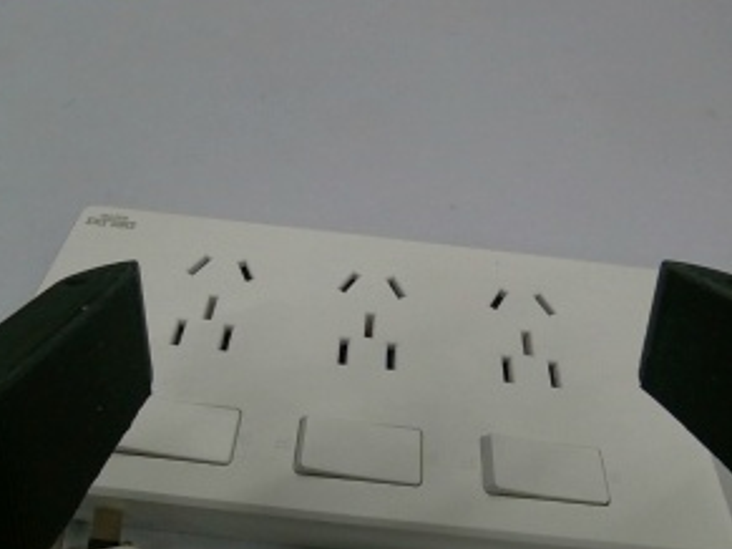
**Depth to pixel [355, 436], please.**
0.13 meters.

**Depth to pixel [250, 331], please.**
0.15 meters.

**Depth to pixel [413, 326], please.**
0.15 meters.

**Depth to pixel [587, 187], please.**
0.23 meters.

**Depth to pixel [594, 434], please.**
0.13 meters.

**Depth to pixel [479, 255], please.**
0.17 meters.

